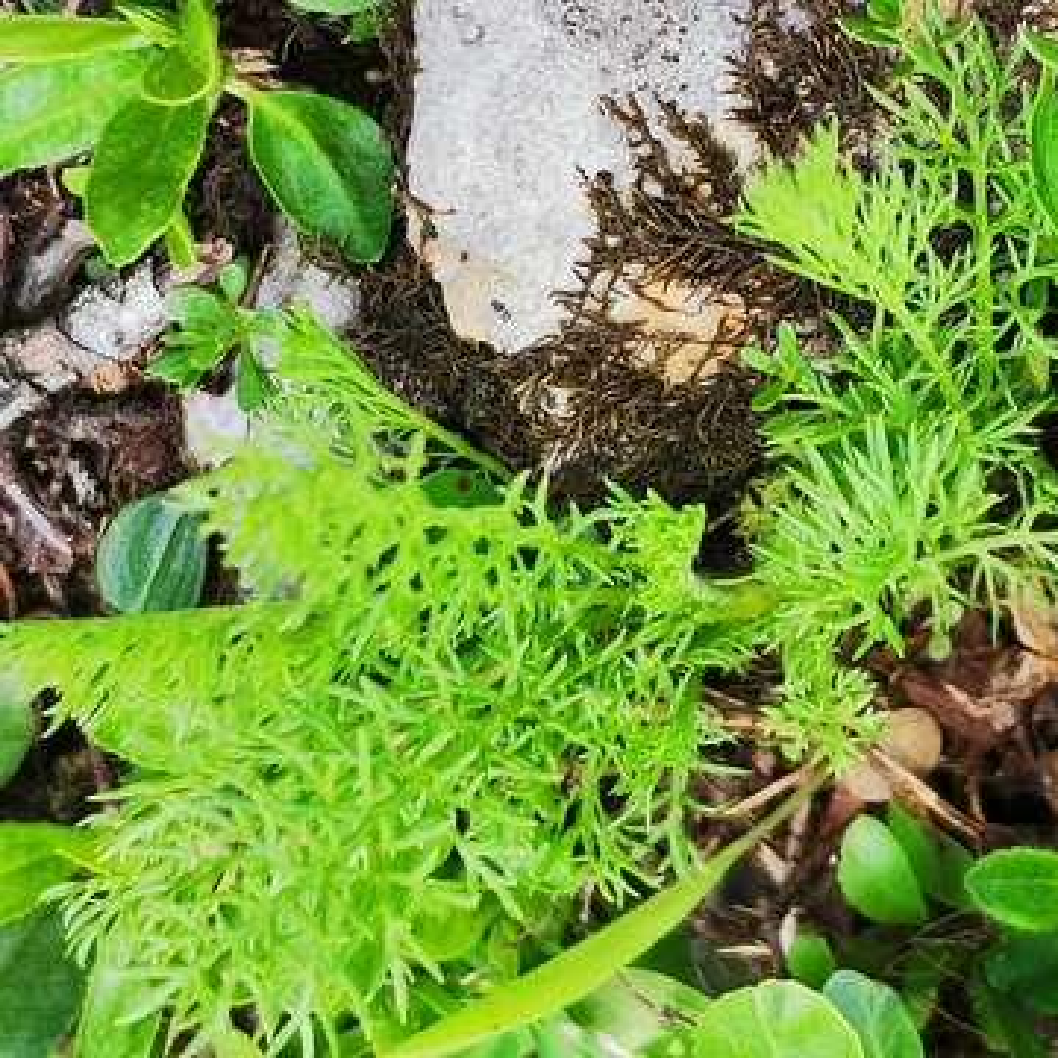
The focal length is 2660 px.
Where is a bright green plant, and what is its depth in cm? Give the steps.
Location: (909, 386)
Edge pixels: (839, 756), (944, 27)
Size in pixels = sqrt((944 - 839)^2 + (756 - 27)^2) = 737 px
Physical size ≈ 10.7 cm
Distance from the camera = focal length * physical size / size in pixels = 2660 * 10.7 / 737 = 38.6 cm
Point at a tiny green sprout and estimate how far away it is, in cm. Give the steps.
Location: (216, 336)
Edge pixels: (221, 268), (242, 409)
Size in pixels = sqrt((242 - 221)^2 + (409 - 268)^2) = 143 px
Physical size ≈ 2.3 cm
Distance from the camera = focal length * physical size / size in pixels = 2660 * 2.3 / 143 = 42.8 cm
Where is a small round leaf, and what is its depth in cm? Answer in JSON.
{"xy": [1041, 889], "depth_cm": 40.7}
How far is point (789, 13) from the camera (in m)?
0.40
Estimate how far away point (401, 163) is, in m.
0.42
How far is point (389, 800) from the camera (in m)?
0.35
